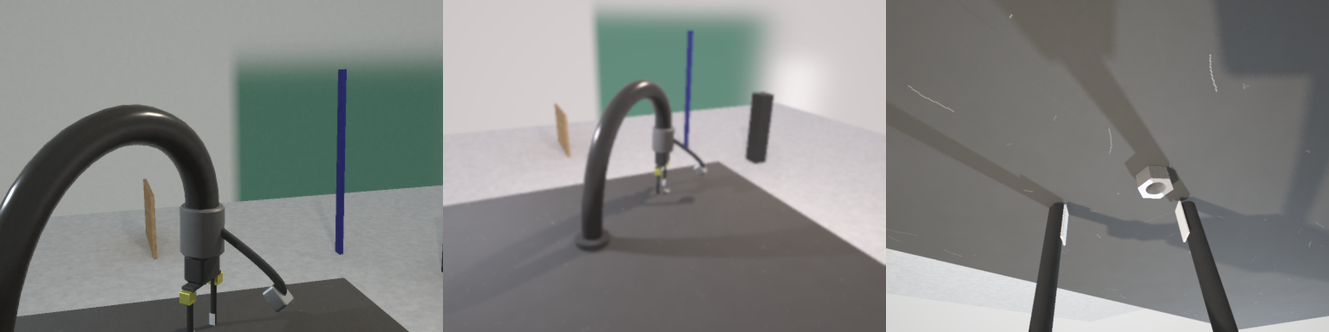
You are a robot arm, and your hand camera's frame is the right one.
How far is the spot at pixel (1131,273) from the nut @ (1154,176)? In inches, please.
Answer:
6.3 in.
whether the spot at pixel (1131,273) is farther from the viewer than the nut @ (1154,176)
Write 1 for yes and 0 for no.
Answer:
1
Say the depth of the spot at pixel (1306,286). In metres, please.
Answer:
0.309 m.
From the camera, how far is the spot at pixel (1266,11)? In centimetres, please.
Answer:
6.9 cm.
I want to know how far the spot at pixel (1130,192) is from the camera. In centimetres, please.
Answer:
13.3 cm.
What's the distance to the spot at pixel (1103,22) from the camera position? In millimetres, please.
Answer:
69 mm.
